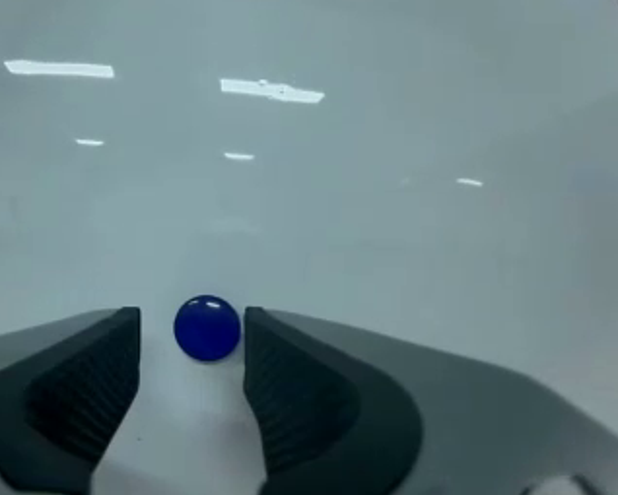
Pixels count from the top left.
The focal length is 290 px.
Q: Does the camera see the spot at (407, 119) from a shorter distance than the spot at (197, 266)? Yes or no?
A: no
Q: How far away from the viewer does the spot at (53, 121) sit (centimeters)? Number only.
A: 10.5
Q: How far does the spot at (412, 181) lie from the point of view of this shot (centimeters)? Number only.
A: 14.7
Q: What depth would a depth sensor at the camera report for the spot at (358, 68) (centimeters)? Number only.
A: 14.3
Q: Please determine how far apart the spot at (197, 266) and the spot at (358, 68) are. Answer in centimeters. Number only.
A: 12.8
